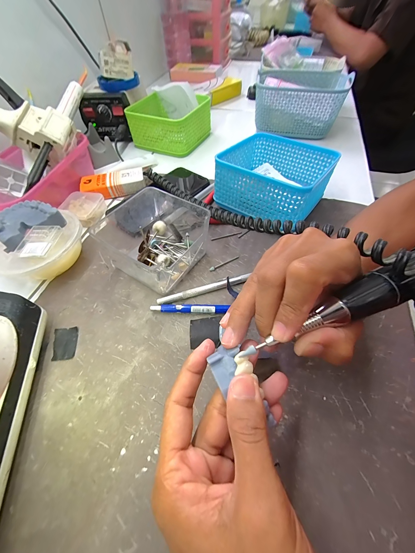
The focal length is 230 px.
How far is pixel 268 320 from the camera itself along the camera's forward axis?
0.468 feet

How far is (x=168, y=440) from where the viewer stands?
0.130 meters

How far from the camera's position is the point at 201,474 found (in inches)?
4.93

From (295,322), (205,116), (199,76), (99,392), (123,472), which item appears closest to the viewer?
(295,322)

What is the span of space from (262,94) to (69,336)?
1.651 feet

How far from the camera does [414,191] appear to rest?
0.864ft

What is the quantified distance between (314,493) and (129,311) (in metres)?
0.215

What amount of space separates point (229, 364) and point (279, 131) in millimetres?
486

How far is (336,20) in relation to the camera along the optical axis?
0.819 meters

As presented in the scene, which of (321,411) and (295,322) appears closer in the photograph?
(295,322)

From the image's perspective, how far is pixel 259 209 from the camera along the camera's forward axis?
288 millimetres

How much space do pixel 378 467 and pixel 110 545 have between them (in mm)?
192

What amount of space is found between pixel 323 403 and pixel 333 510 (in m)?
0.065

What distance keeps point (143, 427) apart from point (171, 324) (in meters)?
0.090

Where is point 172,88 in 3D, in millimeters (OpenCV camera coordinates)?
(-66, -357, 427)

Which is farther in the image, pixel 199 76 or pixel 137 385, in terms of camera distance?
pixel 199 76

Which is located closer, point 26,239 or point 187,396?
point 187,396

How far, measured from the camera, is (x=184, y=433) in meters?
0.133

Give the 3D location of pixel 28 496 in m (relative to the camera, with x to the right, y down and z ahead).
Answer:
(-0.129, 0.158, 0.162)

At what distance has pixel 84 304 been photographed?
25.3 cm

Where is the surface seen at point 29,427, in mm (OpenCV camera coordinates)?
(-148, 125, 187)

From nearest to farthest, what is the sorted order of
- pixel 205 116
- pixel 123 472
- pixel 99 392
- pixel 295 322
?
1. pixel 295 322
2. pixel 123 472
3. pixel 99 392
4. pixel 205 116

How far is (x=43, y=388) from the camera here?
203 mm
